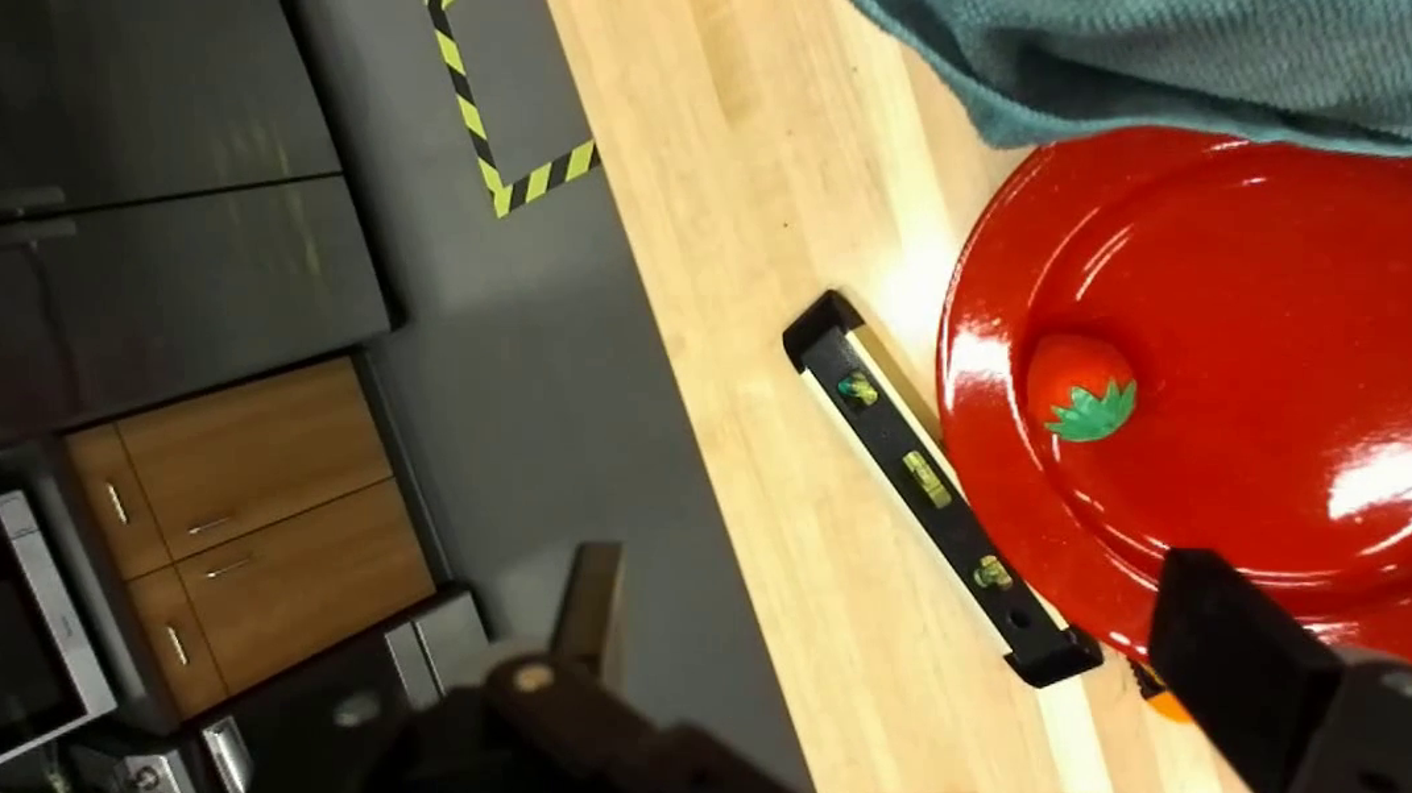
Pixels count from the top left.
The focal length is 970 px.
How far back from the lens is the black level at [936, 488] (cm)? The depth is 48.1 cm.
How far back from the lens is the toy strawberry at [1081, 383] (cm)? The depth is 39.8 cm.
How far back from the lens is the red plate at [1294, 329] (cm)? The depth is 37.6 cm.
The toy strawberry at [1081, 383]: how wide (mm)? About 44 mm.
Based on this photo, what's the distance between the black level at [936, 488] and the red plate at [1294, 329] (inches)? My estimate is 6.6 in.
